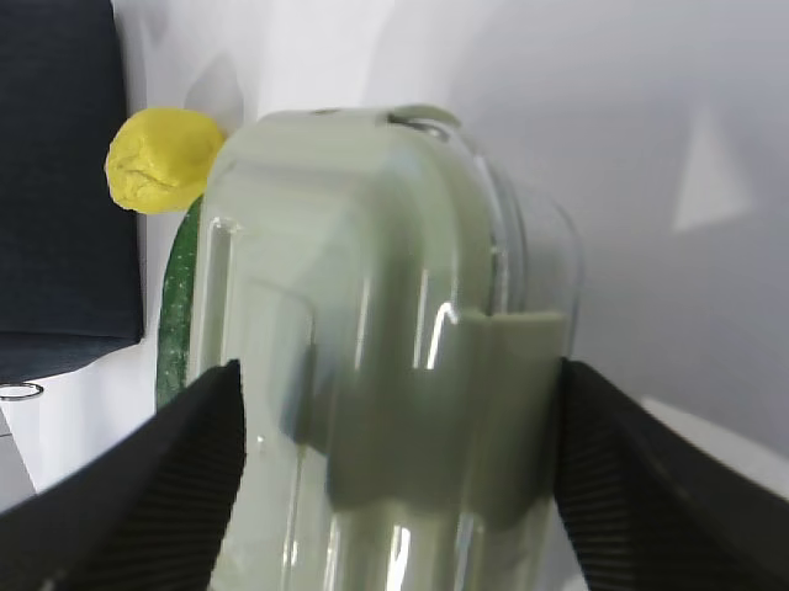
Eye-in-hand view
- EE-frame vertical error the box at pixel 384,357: 0.6 inches up
